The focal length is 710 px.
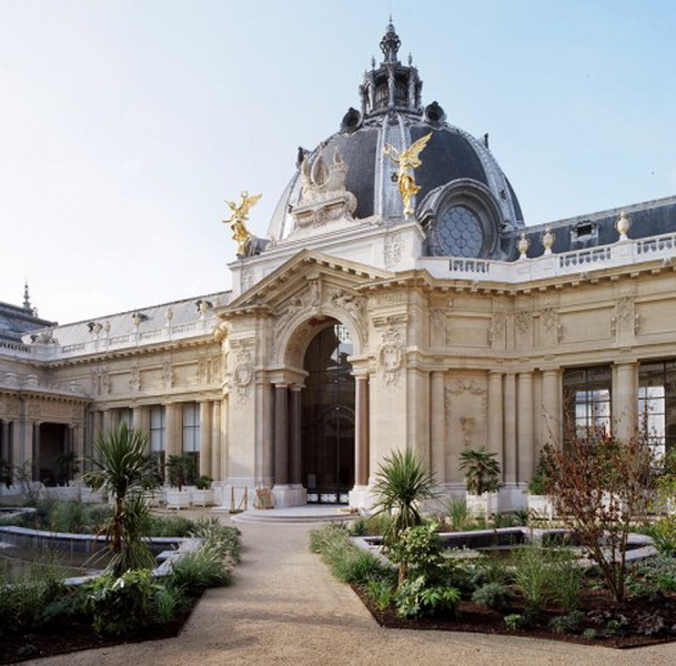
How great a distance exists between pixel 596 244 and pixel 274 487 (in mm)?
18761

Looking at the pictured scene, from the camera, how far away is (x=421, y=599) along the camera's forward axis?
1145 centimetres

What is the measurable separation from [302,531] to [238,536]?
15.2 feet

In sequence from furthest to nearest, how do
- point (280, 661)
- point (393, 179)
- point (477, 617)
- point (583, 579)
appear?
point (393, 179)
point (583, 579)
point (477, 617)
point (280, 661)

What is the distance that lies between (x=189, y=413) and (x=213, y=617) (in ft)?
109

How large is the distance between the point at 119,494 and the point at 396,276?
1949 cm

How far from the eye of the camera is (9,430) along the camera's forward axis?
43.6 meters

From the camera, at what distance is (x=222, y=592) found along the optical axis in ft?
44.6

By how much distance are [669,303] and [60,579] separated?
24813 mm

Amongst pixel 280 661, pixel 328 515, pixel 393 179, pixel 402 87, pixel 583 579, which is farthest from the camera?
pixel 402 87

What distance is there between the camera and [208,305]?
44.6 meters

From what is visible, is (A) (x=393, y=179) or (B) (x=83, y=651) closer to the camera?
(B) (x=83, y=651)

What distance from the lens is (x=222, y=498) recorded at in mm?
35312

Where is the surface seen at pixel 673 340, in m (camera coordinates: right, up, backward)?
(13.12, -0.28, -27.98)

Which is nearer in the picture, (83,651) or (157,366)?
(83,651)

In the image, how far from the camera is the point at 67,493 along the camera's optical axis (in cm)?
4075

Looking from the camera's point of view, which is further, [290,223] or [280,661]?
[290,223]

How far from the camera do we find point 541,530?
19.1 meters

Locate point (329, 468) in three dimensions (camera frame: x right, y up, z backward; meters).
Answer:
(-0.44, -6.77, -35.59)

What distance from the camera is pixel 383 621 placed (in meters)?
11.2

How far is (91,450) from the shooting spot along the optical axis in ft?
154

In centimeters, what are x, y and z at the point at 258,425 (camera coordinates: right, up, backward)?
(-385, -446, -3441)

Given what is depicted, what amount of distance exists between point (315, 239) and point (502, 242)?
9.81 meters
